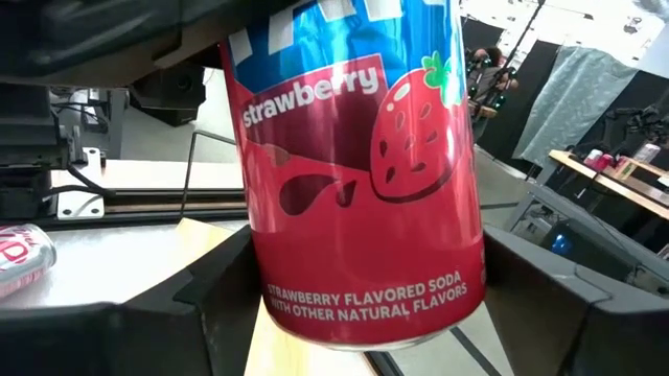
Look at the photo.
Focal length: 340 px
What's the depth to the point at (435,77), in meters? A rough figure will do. Approx. 0.08 meters.
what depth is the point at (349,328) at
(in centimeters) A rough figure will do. Approx. 8 centimeters.
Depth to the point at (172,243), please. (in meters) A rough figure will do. Approx. 0.49 meters.
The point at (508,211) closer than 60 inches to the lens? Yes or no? No.
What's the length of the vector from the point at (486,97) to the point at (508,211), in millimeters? Approx. 1215 millimeters.
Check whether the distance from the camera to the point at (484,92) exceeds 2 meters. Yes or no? Yes.
